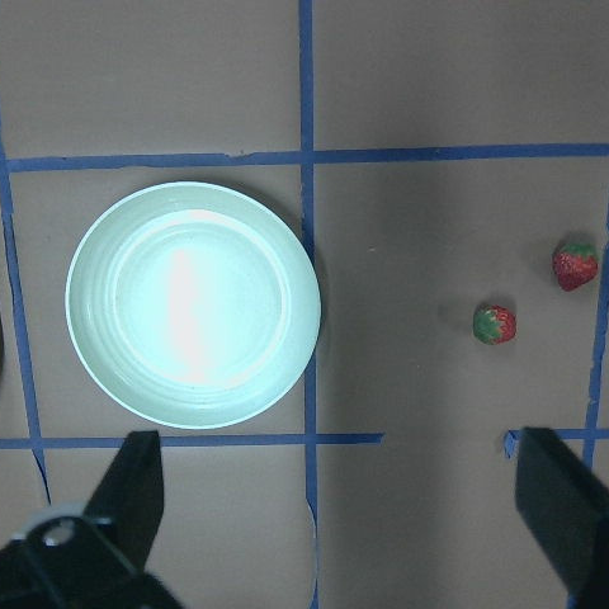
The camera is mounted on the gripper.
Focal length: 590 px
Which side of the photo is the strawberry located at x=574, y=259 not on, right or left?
Left.
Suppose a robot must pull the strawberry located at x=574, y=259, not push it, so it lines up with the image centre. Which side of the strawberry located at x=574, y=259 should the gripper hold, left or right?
Left.
